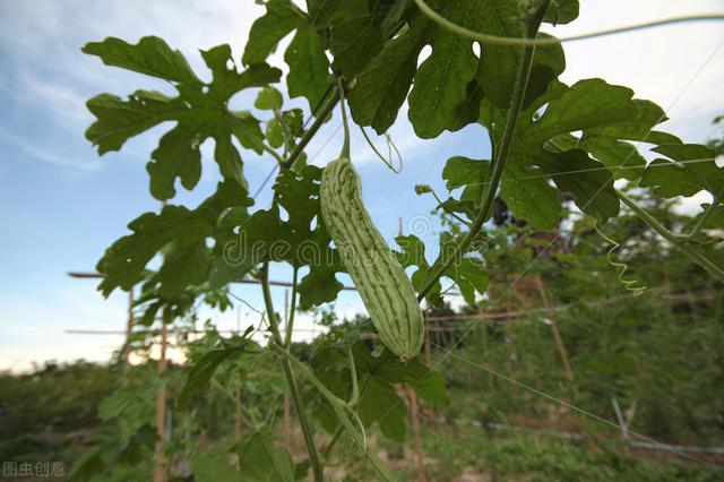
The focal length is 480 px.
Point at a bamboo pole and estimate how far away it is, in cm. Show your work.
Location: (557, 333)
Opposite edges: (537, 276), (577, 396)
Size in the image = √((577 − 537)² + (396 − 276)²) = 126 px
True size ≈ 98.9 cm
Distance from the camera = focal length × true size / size in the image = 480 × 98.9 / 126 = 376.8 cm
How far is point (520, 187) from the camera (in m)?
1.25
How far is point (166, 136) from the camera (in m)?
1.63
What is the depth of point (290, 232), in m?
1.35
